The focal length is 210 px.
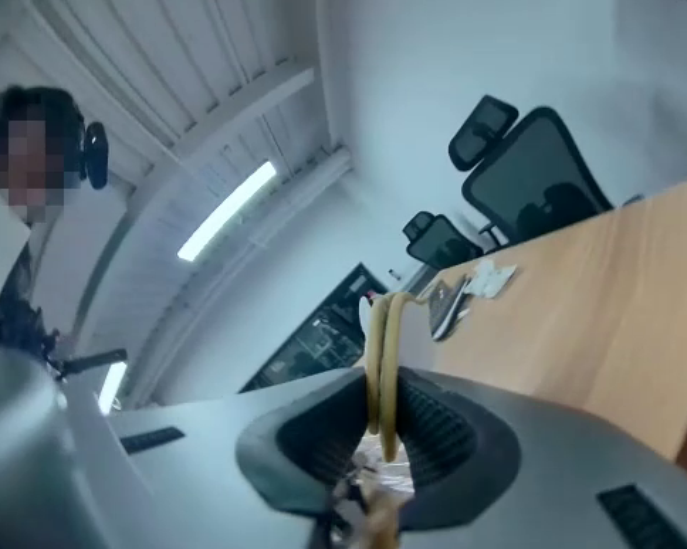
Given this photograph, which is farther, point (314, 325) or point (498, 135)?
point (314, 325)

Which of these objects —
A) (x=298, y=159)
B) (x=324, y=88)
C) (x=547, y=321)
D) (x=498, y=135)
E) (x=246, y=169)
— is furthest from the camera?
(x=298, y=159)

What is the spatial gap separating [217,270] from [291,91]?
7.391 ft

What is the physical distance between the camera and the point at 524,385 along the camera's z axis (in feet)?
0.688

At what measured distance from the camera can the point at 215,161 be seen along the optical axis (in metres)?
1.993

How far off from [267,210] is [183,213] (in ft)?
3.311

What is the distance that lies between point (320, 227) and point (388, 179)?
52.20 inches

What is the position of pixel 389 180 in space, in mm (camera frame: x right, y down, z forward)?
(532, -1133, 2397)

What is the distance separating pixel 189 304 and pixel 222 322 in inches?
26.11

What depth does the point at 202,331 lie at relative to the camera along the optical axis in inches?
127.06

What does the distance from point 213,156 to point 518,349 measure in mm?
2695

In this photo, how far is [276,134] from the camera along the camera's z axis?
2.275 meters

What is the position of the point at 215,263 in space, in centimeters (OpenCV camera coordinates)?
(-172.9, -14.1, 274.5)

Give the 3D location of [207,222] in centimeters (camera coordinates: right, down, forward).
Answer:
(-123.2, -45.7, 179.7)

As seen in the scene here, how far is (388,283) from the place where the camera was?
316.1cm

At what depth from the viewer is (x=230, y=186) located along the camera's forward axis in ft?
8.030

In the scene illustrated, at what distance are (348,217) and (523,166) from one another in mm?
2789

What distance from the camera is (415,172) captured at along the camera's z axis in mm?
1887

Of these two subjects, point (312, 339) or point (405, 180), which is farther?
point (312, 339)

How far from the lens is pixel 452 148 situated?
2.602ft

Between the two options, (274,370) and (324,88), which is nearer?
(324,88)

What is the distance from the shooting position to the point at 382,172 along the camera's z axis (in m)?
2.364

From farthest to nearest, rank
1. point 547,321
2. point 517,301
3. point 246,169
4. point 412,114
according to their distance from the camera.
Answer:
point 246,169, point 412,114, point 517,301, point 547,321
